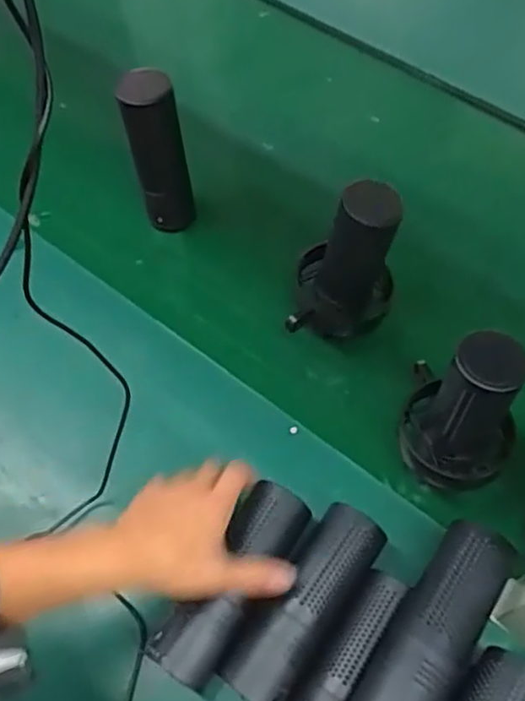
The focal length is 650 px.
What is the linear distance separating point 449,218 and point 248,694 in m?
0.657

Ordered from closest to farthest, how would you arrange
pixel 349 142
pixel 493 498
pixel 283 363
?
pixel 493 498 < pixel 283 363 < pixel 349 142

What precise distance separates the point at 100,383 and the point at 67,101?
17.24 inches

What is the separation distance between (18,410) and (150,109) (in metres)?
0.317

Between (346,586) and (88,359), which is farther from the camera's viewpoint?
(88,359)

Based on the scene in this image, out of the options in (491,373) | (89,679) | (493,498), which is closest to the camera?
(491,373)

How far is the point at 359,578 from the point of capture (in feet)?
1.652

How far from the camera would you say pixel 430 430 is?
1.861ft

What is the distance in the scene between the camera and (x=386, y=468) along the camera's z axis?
681mm

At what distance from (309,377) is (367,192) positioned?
0.831ft

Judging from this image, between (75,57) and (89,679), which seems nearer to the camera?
(89,679)

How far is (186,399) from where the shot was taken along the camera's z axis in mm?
645

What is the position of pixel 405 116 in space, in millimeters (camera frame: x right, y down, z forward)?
(185, -301, 846)

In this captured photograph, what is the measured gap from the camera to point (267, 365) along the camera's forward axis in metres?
0.744

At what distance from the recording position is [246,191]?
2.659ft

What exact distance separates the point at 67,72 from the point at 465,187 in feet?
1.794

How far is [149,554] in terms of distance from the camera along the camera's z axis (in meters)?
0.429

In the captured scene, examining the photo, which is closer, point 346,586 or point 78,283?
point 346,586

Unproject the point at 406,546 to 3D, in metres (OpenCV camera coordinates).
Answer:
(0.126, 0.172, 0.557)

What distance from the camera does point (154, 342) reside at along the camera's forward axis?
2.172 feet

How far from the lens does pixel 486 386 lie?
0.461m

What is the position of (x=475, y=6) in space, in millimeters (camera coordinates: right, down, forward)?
(436, -701, 1346)

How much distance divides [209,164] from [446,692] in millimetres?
610
